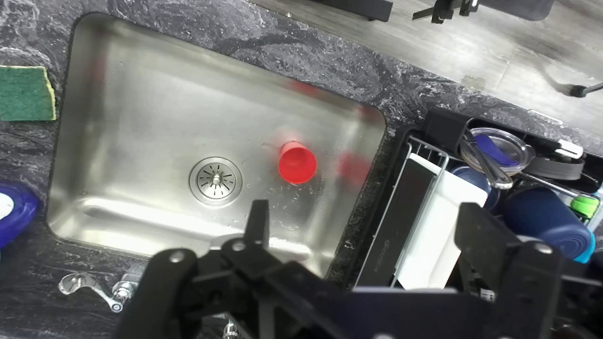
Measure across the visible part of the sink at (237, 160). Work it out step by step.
Actual span ~ 53.6 cm
Endpoints: (60, 120), (360, 189)
Span in pixels = sqrt((360 - 60)**2 + (189 - 120)**2) = 308 px
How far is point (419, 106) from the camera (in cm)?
60.9
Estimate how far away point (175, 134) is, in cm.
70.4
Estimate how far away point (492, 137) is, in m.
0.495
